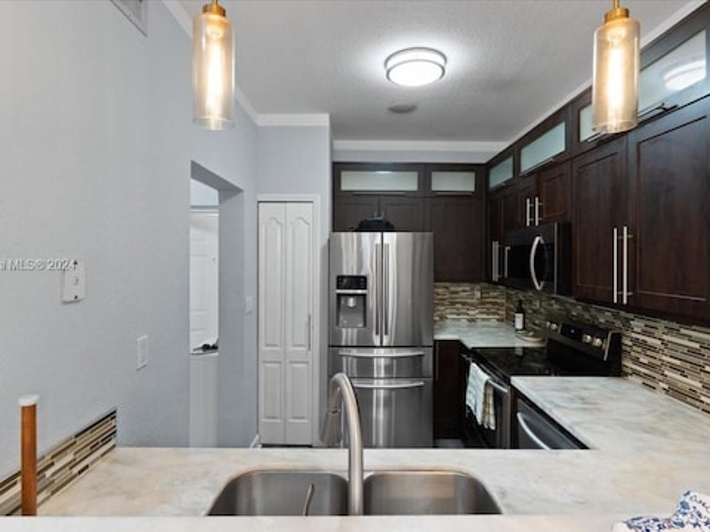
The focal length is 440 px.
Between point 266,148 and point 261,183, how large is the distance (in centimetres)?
28

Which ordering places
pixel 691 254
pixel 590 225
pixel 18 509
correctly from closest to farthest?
pixel 18 509
pixel 691 254
pixel 590 225

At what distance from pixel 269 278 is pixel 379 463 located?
2419 millimetres

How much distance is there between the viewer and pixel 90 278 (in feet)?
4.31

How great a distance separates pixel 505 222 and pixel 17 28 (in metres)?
3.26

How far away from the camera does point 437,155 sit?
165 inches

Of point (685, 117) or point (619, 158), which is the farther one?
point (619, 158)

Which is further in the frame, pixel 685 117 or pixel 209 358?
pixel 209 358

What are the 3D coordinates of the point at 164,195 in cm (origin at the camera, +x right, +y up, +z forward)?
(-77, 28, 179)

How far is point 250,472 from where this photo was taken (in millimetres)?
1246

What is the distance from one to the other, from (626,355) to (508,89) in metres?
1.75

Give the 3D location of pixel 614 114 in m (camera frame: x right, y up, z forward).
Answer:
(0.52, 0.31, 0.88)

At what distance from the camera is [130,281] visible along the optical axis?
1538 millimetres

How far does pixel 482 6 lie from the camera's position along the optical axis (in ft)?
6.21

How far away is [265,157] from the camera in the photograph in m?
3.50

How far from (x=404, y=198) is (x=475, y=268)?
2.97 feet

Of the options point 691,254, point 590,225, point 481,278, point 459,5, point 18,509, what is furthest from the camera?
point 481,278

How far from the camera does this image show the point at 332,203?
12.8 feet

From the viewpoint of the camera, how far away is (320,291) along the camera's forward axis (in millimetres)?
3512

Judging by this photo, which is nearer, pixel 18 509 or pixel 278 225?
pixel 18 509

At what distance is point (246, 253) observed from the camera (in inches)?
128

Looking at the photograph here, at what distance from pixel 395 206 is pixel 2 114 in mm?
3200

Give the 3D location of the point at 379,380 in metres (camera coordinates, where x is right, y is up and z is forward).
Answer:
(0.19, -0.88, 3.38)
